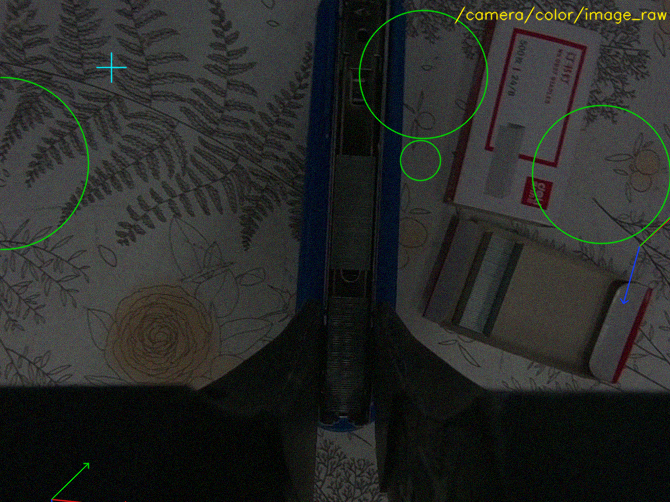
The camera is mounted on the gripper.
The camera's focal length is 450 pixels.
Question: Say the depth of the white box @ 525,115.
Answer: 154 millimetres.

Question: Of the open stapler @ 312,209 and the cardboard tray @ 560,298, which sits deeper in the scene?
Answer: The cardboard tray.

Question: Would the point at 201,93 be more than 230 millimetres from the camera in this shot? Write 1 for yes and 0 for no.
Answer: 0

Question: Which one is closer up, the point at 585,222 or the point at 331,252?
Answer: The point at 331,252.

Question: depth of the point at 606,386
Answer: 166 millimetres.

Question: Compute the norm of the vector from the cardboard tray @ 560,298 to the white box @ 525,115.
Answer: 68 millimetres.

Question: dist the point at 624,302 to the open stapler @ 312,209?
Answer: 118 millimetres.

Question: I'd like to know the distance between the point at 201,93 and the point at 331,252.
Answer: 78 millimetres.

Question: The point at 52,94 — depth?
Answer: 164 millimetres.

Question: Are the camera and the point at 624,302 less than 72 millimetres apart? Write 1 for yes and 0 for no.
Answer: 0

